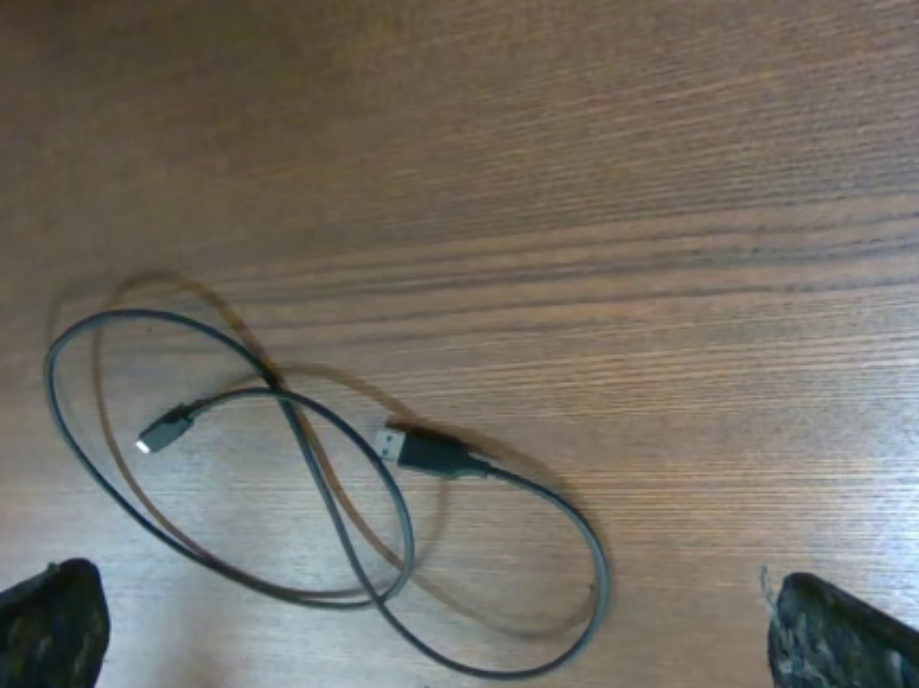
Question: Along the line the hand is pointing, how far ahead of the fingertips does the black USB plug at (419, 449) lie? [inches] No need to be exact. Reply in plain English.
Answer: Looking down the gripper's axis, the fingertips are behind the black USB plug at (419, 449) by 7 in.

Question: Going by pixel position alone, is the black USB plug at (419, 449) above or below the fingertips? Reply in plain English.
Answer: The black USB plug at (419, 449) appears above the fingertips in the picture.

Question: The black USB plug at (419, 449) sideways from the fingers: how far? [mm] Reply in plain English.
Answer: The left/right gap between the gripper fingers and the black USB plug at (419, 449) measures 11 mm left.

